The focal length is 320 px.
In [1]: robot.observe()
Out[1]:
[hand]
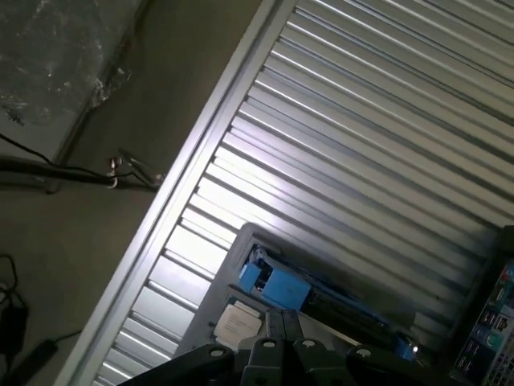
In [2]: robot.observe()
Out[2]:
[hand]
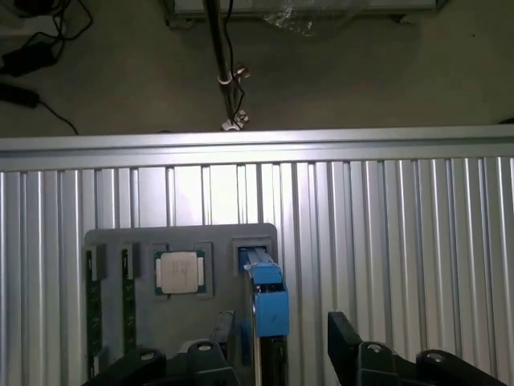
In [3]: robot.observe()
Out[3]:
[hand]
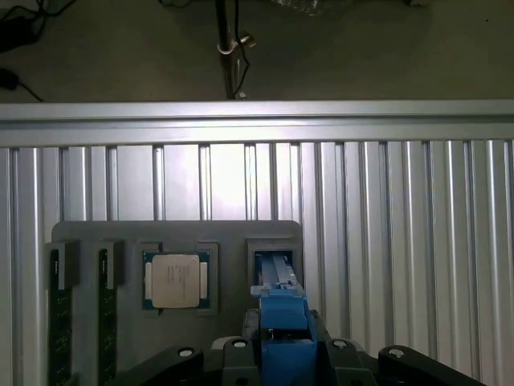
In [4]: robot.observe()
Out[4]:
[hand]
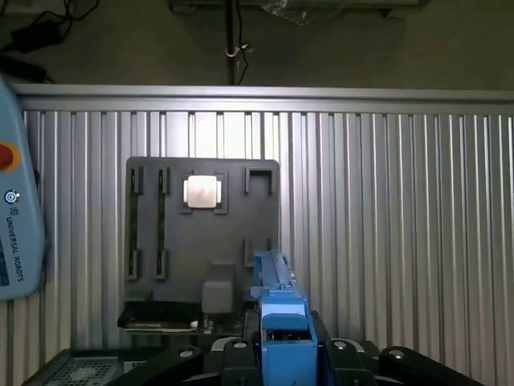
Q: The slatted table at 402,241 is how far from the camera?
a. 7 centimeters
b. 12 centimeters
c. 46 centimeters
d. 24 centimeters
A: c
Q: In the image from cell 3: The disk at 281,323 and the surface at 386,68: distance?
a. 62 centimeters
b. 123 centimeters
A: b
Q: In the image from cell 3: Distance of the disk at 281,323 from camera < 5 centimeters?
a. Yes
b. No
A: b
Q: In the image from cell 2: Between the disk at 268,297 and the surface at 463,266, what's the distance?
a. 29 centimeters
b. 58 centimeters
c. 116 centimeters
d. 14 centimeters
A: a
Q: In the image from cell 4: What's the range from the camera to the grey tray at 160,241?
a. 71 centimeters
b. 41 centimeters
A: b
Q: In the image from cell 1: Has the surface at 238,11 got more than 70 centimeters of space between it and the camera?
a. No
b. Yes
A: b
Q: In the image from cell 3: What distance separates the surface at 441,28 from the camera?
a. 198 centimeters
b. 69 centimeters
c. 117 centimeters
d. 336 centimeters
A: c
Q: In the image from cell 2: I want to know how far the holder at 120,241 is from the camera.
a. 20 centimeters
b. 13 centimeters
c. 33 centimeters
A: c
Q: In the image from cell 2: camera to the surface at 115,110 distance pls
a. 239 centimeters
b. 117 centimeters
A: b
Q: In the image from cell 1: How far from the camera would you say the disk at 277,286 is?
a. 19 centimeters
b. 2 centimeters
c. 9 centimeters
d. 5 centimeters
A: a
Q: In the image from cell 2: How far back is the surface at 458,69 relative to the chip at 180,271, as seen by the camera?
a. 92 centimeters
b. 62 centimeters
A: a
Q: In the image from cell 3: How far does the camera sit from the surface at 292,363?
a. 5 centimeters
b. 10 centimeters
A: b
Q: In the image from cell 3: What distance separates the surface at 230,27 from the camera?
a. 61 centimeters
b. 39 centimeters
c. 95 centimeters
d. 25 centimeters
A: b
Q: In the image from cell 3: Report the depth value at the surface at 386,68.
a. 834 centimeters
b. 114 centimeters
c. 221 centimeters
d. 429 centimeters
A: b
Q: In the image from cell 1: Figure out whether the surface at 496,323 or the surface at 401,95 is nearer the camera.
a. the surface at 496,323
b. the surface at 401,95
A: a
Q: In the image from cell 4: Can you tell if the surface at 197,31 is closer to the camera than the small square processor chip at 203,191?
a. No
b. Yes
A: a
